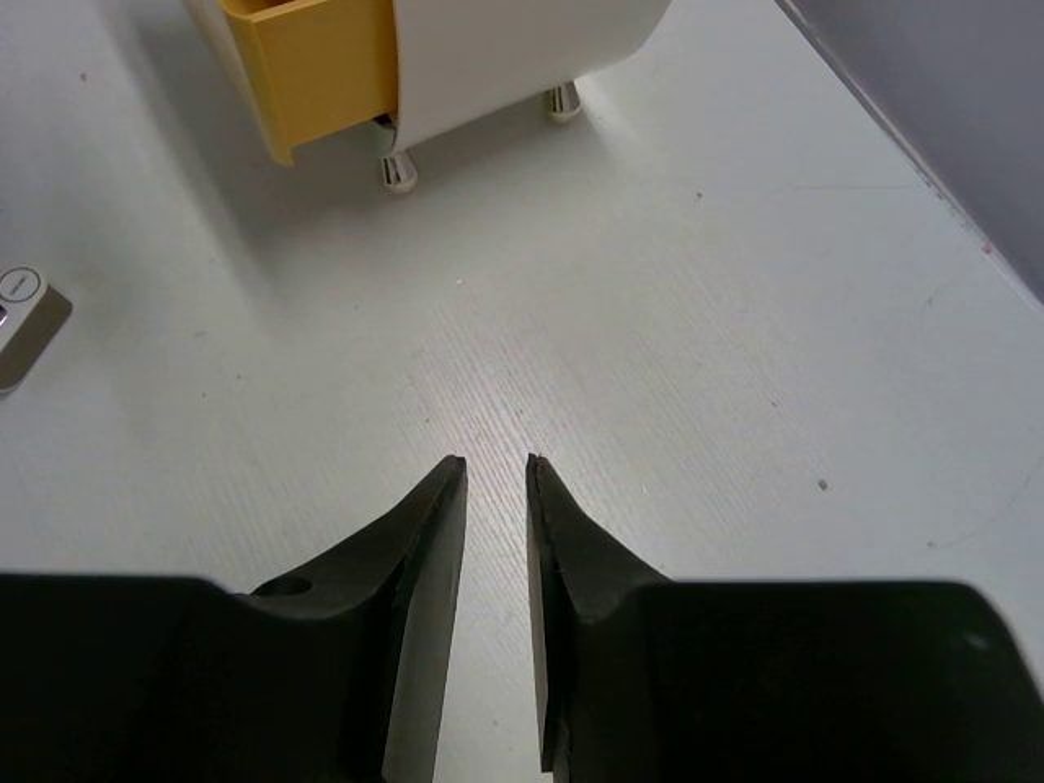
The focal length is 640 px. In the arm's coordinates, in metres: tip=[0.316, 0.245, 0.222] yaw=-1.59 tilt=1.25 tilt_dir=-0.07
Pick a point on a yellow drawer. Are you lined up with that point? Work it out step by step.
Yellow drawer: at (320, 61)
Going straight down, the gripper lands at: (458, 567)
Error right in the picture ≈ -0.068 m
Error up in the picture ≈ 0.179 m
Picture right, in the arm's axes = (cos(yaw), sin(yaw)) = (cos(-1.59), sin(-1.59)) = (-0.019, -1.000)
Picture up, in the arm's axes = (-sin(yaw), cos(yaw)) = (1.000, -0.019)
Move = error right × picture right + error up × picture up = -0.068 × (-0.019, -1.000) + 0.179 × (1.000, -0.019) = (0.180, 0.065) m
Goal = tip + move = (0.316, 0.245) + (0.180, 0.065) = (0.496, 0.310) m
Distance to move = √(0.180² + 0.065²) = 0.191 m
Lined up (within 0.02 m)? 0.191 ≥ 0.02, so no
